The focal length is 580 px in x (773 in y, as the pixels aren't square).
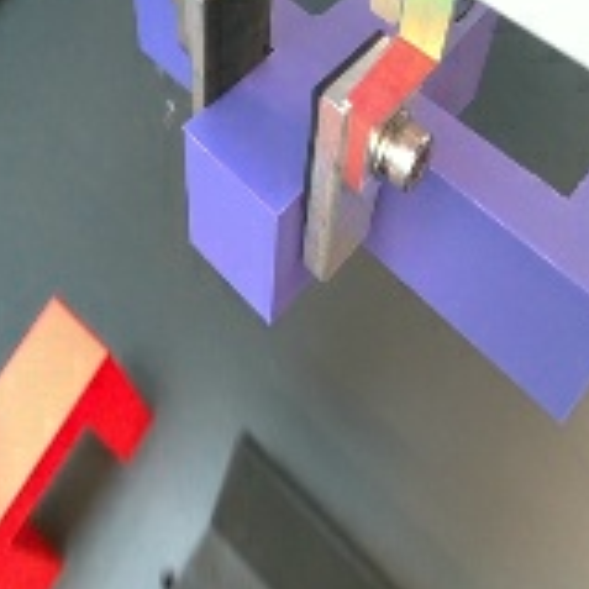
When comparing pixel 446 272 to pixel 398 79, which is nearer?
pixel 398 79

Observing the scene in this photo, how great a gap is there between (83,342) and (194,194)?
0.287ft

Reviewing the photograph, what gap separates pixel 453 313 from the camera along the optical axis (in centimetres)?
15.2

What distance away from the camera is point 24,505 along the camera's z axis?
202 millimetres

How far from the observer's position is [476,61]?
193 mm

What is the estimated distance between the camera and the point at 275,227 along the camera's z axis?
0.435ft

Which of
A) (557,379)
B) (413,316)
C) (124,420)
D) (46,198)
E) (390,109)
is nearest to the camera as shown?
(390,109)

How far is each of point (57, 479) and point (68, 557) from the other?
0.028m

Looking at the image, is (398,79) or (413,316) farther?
(413,316)

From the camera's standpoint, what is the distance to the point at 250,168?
13.7 centimetres

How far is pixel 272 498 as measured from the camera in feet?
0.739

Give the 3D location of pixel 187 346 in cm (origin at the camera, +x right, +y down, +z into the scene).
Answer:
(-5.3, 1.9, 28.3)

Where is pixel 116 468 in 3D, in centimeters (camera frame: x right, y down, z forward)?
(-8.3, 6.1, 26.4)

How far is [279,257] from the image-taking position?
0.139 m

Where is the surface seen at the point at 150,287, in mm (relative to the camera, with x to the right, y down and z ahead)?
(-74, -3, 294)

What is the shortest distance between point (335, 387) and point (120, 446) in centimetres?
10.0

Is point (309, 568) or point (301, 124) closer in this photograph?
point (301, 124)

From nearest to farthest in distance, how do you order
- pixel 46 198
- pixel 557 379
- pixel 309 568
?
pixel 557 379 < pixel 309 568 < pixel 46 198

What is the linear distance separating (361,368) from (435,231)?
0.441 ft

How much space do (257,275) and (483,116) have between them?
18.8cm

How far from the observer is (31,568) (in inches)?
8.90

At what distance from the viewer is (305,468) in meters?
0.263

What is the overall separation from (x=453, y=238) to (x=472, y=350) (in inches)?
5.66
